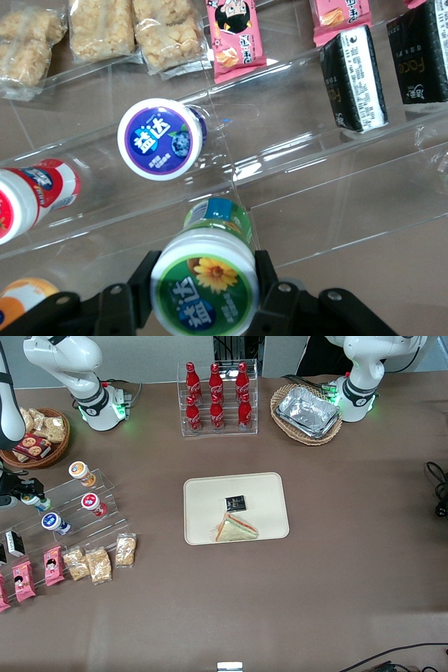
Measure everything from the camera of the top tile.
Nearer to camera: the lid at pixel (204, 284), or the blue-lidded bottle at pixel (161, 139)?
lid
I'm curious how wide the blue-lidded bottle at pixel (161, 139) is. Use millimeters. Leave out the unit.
56
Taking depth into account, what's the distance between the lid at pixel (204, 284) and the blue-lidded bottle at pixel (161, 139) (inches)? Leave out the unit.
3.7
